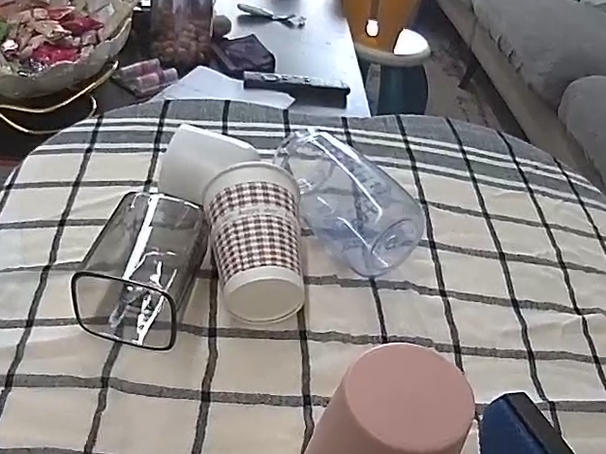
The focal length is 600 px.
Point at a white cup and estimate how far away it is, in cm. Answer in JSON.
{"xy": [196, 152], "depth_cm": 42.9}
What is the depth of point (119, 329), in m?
0.377
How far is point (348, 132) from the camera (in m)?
0.593
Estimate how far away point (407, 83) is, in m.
1.557
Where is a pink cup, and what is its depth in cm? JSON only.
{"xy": [385, 444], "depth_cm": 21.2}
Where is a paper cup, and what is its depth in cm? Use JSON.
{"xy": [251, 199], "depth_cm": 39.4}
